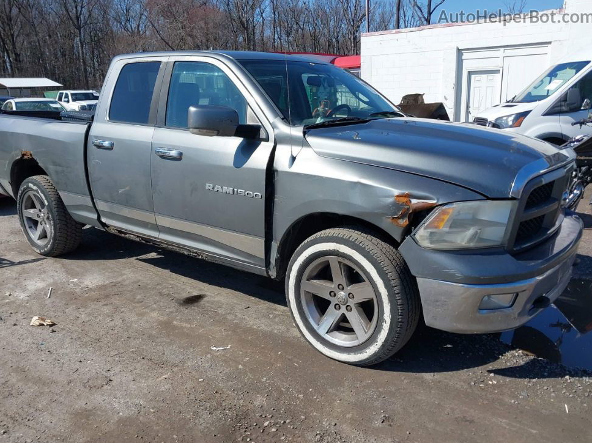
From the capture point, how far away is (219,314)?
4040mm

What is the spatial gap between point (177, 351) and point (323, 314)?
3.42ft

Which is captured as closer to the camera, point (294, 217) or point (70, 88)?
point (294, 217)

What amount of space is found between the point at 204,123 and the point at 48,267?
116 inches

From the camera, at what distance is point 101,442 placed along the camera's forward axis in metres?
2.59

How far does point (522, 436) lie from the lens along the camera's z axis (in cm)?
253

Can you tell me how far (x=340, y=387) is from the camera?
3.00m

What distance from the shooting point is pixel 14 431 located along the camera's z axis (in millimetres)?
2683

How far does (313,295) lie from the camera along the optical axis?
3.40m

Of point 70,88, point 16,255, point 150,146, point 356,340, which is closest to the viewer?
point 356,340

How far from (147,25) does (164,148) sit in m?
42.1

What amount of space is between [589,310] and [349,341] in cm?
220

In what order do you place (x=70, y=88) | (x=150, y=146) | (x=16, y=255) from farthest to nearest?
1. (x=70, y=88)
2. (x=16, y=255)
3. (x=150, y=146)

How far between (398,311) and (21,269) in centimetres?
411

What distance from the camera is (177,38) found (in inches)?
1080

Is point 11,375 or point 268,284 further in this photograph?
point 268,284

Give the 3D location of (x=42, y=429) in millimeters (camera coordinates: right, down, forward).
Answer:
(-1362, 1118, 2705)

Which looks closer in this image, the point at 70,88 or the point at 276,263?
the point at 276,263

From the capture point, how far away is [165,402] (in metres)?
2.90

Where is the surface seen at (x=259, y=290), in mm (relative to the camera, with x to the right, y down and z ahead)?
(-331, 630, 4546)

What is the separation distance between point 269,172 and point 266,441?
5.46 ft

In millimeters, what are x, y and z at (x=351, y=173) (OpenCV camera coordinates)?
(333, -287, 2981)

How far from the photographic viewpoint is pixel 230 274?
195 inches
